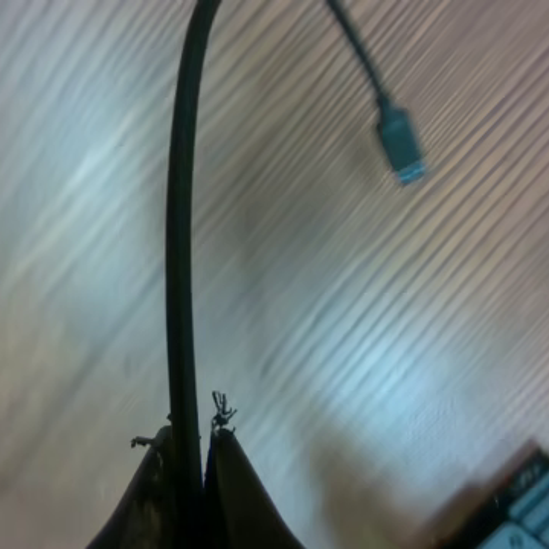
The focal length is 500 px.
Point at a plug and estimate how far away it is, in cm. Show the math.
Position in the image: (397, 130)
Edges: (384, 101), (415, 180)
Apparent size = √((415 − 384)² + (180 − 101)²) = 85 px
Physical size ≈ 5.2 cm
Depth = focal length × physical size / apparent size = 500 × 5.2 / 85 = 30.6 cm
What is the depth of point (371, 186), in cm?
30.3
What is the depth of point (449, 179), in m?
0.305
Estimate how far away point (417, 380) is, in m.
0.333
